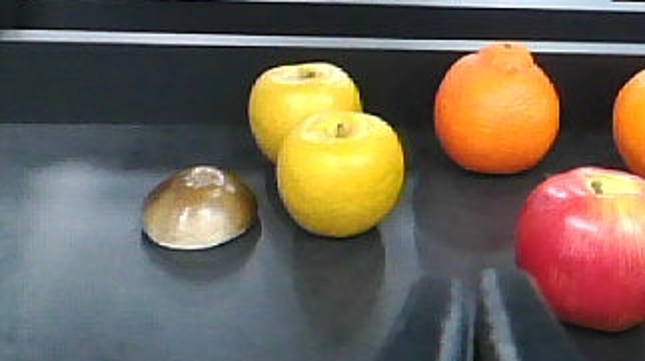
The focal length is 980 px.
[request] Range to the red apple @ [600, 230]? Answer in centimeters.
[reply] Roughly 54.5 cm.
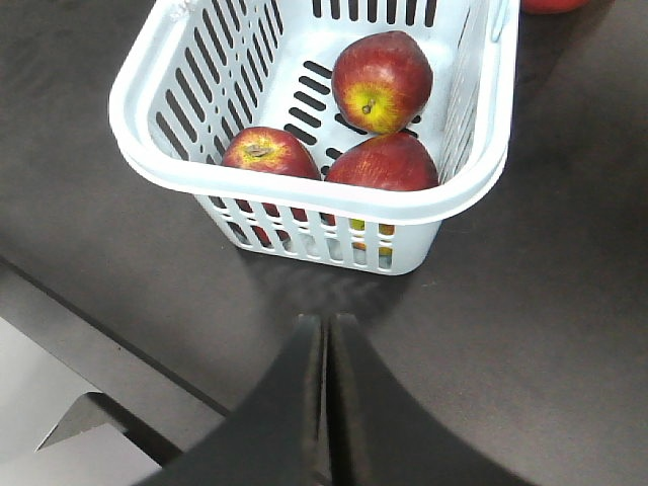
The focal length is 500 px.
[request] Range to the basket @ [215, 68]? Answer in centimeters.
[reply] Roughly 34.4 cm.
